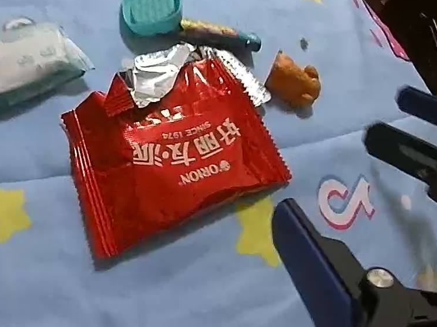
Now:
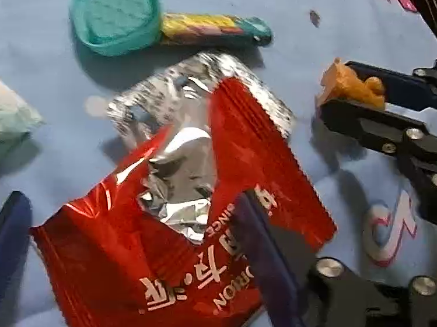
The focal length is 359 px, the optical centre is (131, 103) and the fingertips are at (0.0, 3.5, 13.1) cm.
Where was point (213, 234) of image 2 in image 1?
[189, 135]
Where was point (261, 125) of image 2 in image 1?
[236, 89]
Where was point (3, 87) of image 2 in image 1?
[71, 43]
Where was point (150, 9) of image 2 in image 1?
[174, 8]
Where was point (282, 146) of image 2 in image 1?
[250, 106]
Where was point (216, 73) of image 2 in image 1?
[212, 56]
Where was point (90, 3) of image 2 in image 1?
[134, 1]
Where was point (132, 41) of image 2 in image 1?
[158, 27]
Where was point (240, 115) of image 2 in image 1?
[221, 79]
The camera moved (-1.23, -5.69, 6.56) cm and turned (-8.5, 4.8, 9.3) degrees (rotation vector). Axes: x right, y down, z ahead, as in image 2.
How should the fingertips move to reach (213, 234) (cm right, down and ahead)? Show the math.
Same point in image 1: (189, 135)
Lens distortion: large, but it mostly cancels out here
Corrected for the turn = (189, 135) rotated by (8.5, -4.8, -9.3) degrees = (159, 75)
Shift in y = 75 - 234 = -159 px
Pixels from centre = 75 - 103 = -28 px
Depth = (focal length × move down - pixels from centre × move ahead) / shift = (359 × (-5.69) - (-28) × 6.56) / (-159) = (-2042.71 - (-183.68)) / (-159) = -1859.03 / (-159) = 11.7 cm
Right of the camera ≈ 2.9 cm
Down from the camera ≈ 4.6 cm
From the fingertips = (right, down, depth) - fingertips = (2.9, 4.6, 11.7) - (0.0, 3.5, 13.1) = (2.9, 1.1, -1.4) cm
Between the fingers? maybe
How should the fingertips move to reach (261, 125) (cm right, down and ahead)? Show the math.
Same point in image 1: (236, 89)
Lens distortion: small
Corrected for the turn = (236, 89) rotated by (8.5, -4.8, -9.3) degrees = (198, 21)
Shift in y = 21 - 125 = -104 px
Pixels from centre = 21 - 103 = -82 px
Depth = (focal length × move down - pixels from centre × move ahead) / shift = (359 × (-5.69) - (-82) × 6.56) / (-104) = (-2042.71 - (-537.92)) / (-104) = -1504.79 / (-104) = 14.5 cm
Right of the camera ≈ 5.5 cm
Down from the camera ≈ 0.9 cm
From the fingertips = (right, down, depth) - fingertips = (5.5, 0.9, 14.5) - (0.0, 3.5, 13.1) = (5.5, -2.6, 1.4) cm
Between the fingers? no
